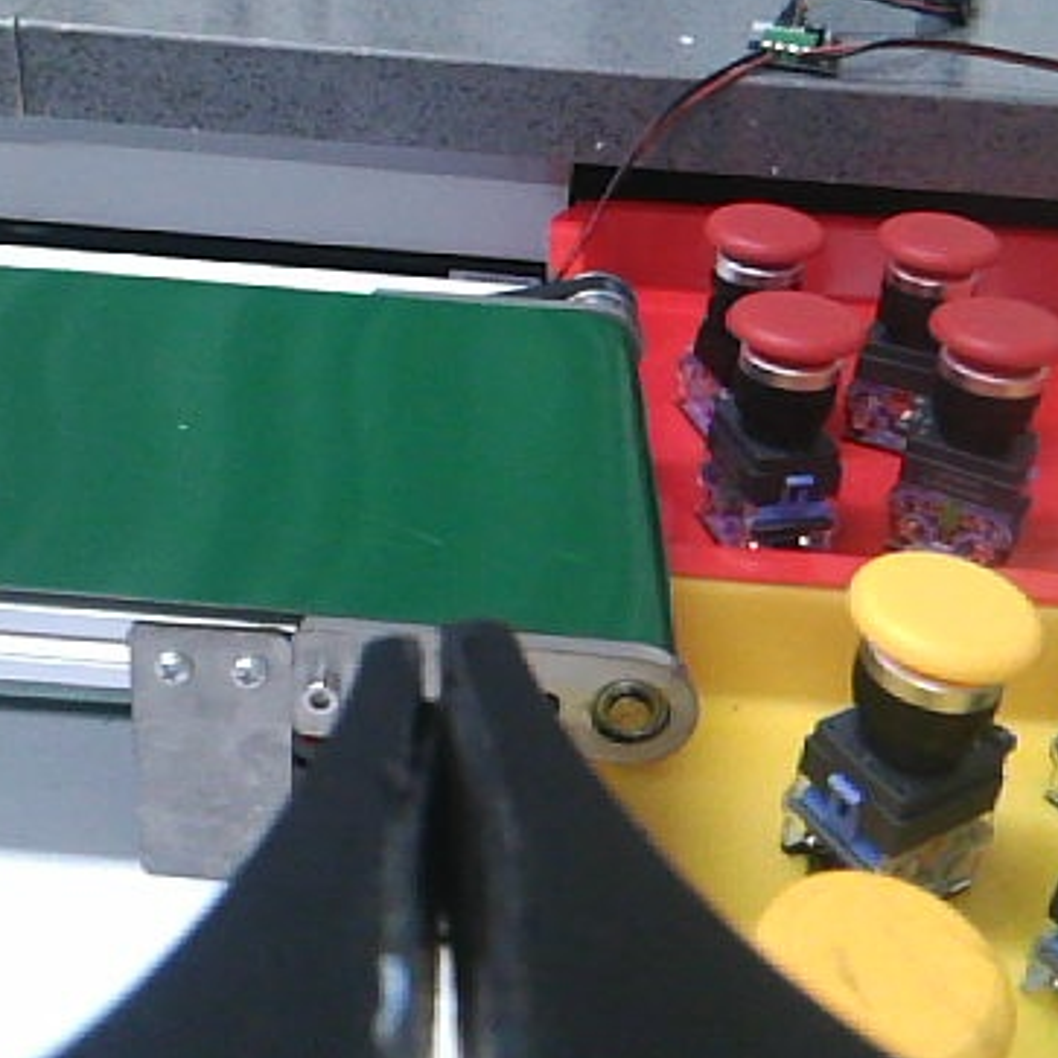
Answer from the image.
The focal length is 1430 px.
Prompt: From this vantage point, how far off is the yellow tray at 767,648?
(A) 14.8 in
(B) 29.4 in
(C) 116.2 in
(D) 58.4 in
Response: A

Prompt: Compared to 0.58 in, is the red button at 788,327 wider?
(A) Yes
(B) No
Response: A

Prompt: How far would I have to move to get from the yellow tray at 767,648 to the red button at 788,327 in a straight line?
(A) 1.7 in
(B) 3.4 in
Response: B

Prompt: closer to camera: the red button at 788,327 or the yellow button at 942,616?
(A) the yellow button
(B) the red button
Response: A

